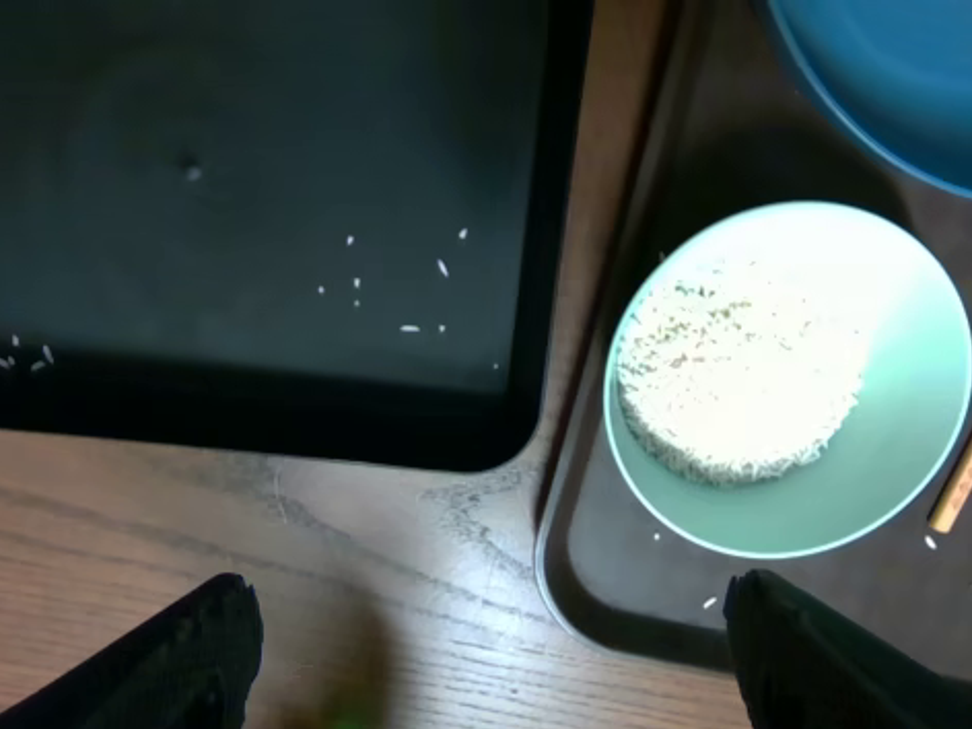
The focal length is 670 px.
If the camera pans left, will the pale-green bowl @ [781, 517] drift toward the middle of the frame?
no

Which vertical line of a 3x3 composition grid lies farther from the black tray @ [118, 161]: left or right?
right

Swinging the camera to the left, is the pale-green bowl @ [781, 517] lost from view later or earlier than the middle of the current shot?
earlier

